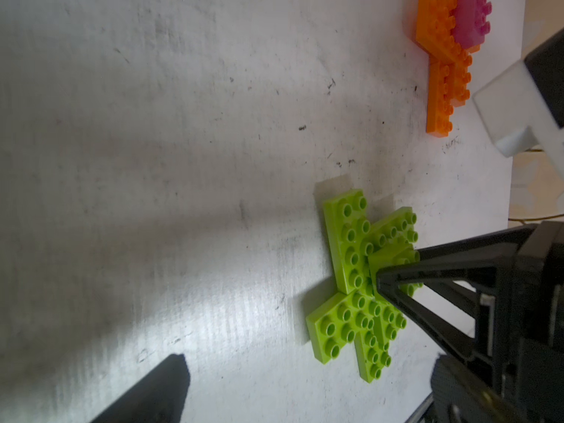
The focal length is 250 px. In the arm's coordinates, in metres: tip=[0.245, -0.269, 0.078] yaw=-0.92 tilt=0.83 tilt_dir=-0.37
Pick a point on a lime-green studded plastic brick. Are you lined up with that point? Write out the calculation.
Lime-green studded plastic brick: at (348, 224)
Going straight down, the gripper lands at: (234, 315)
Gap right in the picture: about 0.075 m
Gap up in the picture: about 0.045 m
Picture right, in the arm's axes = (cos(yaw), sin(yaw)) = (cos(-0.92), sin(-0.92)) = (0.606, -0.796)
Picture up, in the arm's axes = (-sin(yaw), cos(yaw)) = (0.796, 0.606)
Move = gap right * picture right + gap up * picture up = 0.075 * (0.606, -0.796) + 0.045 * (0.796, 0.606) = (0.081, -0.032) m
Target = tip + move = (0.245, -0.269) + (0.081, -0.032) = (0.326, -0.301) m
Distance to move = sqrt(0.081^2 + (-0.032)^2) = 0.087 m
Lined up (within 0.02 m)? 0.087 >= 0.02, so no
